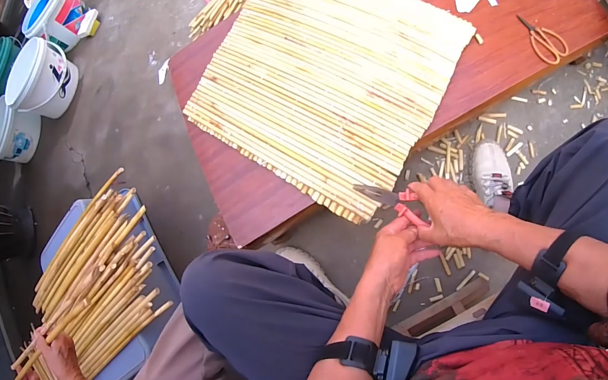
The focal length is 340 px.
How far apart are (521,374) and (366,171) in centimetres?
36.6

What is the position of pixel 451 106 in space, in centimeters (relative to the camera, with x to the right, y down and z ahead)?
(23.7, -14.0, 50.7)

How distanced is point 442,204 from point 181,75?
572mm

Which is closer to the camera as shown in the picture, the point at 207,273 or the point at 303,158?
the point at 207,273

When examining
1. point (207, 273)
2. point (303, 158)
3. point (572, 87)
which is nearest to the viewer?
point (207, 273)

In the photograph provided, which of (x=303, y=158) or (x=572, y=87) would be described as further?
(x=572, y=87)

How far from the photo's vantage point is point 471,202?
1.288ft

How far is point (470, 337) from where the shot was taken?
12.70 inches

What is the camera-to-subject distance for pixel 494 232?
0.340m

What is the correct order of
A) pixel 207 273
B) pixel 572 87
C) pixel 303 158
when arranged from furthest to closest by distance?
1. pixel 572 87
2. pixel 303 158
3. pixel 207 273

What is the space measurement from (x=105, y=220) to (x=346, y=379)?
0.619 m

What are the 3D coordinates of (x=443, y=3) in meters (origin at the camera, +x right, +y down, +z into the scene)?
(0.248, -0.363, 0.538)

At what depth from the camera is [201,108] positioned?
0.623 meters

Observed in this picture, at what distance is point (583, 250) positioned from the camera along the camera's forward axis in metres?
0.247

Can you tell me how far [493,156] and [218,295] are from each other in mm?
586

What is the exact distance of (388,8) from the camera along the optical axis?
528mm

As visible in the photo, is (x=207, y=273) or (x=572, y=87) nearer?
(x=207, y=273)

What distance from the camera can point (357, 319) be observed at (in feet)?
1.216

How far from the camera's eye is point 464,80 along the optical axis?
0.507m

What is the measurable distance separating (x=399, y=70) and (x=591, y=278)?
0.423m

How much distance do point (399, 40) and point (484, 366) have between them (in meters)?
0.504

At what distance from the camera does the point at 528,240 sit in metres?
0.307

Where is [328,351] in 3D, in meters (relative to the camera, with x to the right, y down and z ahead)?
(0.021, 0.191, 0.370)
